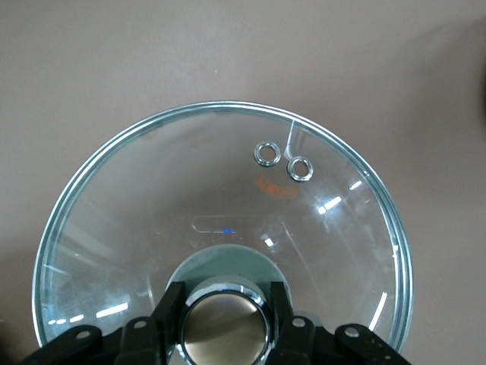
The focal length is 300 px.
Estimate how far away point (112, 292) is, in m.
0.200
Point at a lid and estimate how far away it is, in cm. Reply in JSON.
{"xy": [112, 260], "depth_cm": 19.5}
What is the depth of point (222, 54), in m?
0.335
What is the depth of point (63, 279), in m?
0.191
